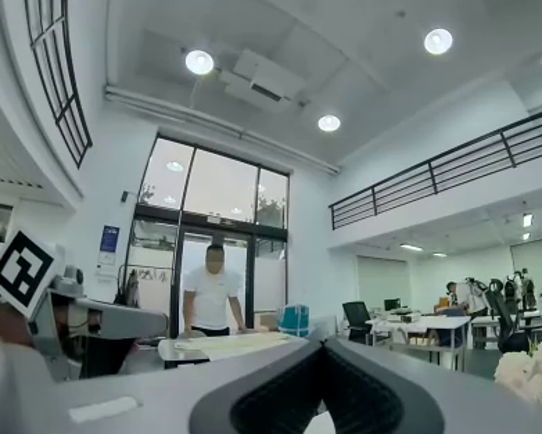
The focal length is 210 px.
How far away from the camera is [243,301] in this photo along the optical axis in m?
4.388

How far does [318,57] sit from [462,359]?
5.824 meters

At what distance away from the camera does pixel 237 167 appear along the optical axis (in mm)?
5350

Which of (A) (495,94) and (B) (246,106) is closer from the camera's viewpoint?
(A) (495,94)

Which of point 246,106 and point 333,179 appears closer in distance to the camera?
point 246,106

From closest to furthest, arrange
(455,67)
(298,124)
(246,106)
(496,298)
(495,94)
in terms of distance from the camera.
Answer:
(496,298) → (495,94) → (455,67) → (246,106) → (298,124)

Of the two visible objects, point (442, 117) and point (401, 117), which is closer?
point (442, 117)

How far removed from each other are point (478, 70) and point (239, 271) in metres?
6.583

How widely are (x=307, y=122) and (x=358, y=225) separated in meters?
3.236

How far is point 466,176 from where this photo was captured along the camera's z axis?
2.617m

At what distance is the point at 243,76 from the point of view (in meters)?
3.915

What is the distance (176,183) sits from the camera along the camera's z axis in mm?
4543

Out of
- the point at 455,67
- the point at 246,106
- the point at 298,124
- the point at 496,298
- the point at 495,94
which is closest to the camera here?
the point at 496,298

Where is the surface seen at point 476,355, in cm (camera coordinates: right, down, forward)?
(280.1, 198.0, 164.2)

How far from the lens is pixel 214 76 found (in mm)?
4291

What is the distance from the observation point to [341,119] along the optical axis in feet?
17.852

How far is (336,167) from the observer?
19.250 ft

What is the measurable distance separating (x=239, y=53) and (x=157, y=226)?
3.863 metres

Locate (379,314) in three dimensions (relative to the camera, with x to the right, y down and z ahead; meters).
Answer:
(1.341, 1.251, 2.240)

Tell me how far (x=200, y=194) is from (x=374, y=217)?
3896 mm

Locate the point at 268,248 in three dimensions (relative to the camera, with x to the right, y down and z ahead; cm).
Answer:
(-8.0, 76.7, 507.1)

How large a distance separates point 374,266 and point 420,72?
5.630 metres

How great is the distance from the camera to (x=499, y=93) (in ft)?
6.852
